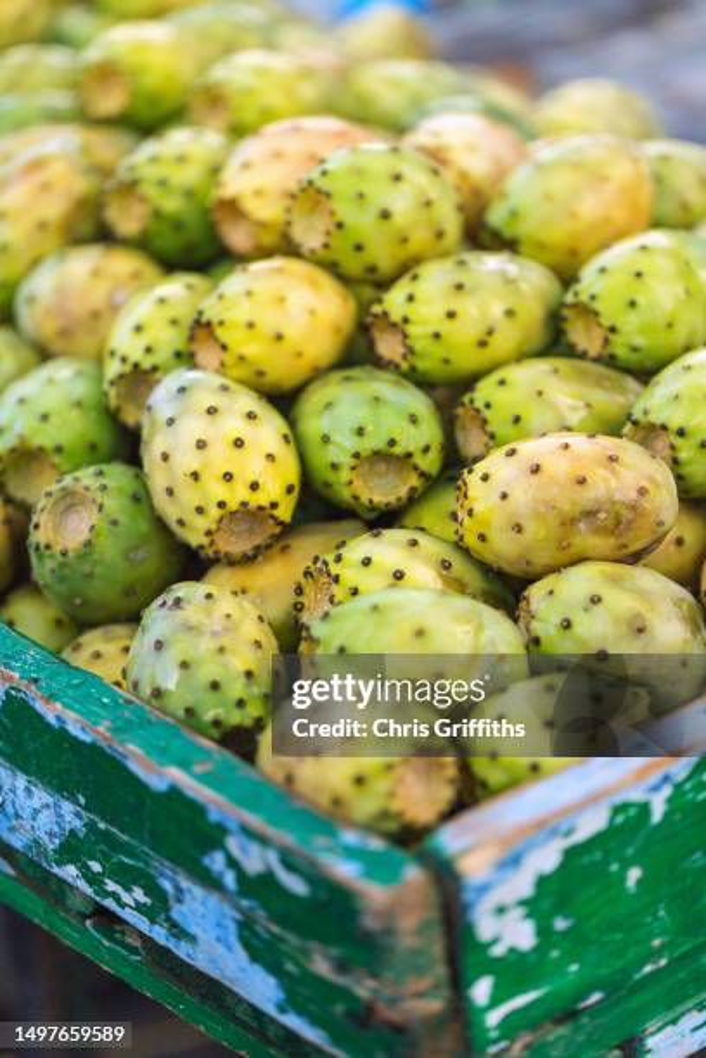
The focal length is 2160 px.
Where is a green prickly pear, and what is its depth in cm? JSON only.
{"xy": [564, 503], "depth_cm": 75.4}
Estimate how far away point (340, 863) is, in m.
0.62
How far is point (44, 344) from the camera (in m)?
0.98
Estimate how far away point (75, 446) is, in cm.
90.7
